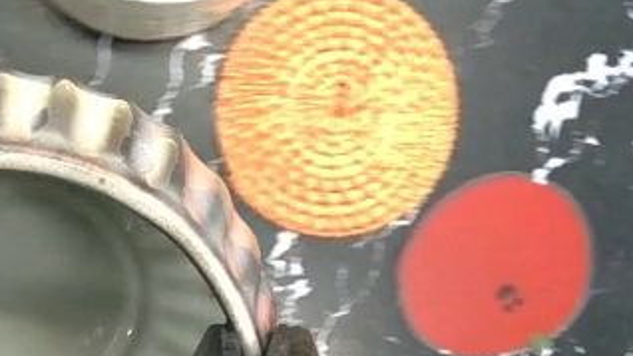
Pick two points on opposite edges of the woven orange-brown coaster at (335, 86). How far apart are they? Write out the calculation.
True size ~ 9.7 cm
Edge pixels: (215, 109), (456, 109)
Size in pixels = 456 - 215 = 241 px
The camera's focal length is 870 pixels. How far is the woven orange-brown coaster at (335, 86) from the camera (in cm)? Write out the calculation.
Distance = focal length * true size / size in pixels = 870 * 9.7 / 241 = 35.0 cm
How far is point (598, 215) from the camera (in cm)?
37.7
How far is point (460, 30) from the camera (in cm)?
34.9
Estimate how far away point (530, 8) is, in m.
0.353
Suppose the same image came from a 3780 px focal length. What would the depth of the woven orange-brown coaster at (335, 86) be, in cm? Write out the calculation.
Distance = focal length * true size / size in pixels = 3780 * 9.7 / 241 = 152.1 cm
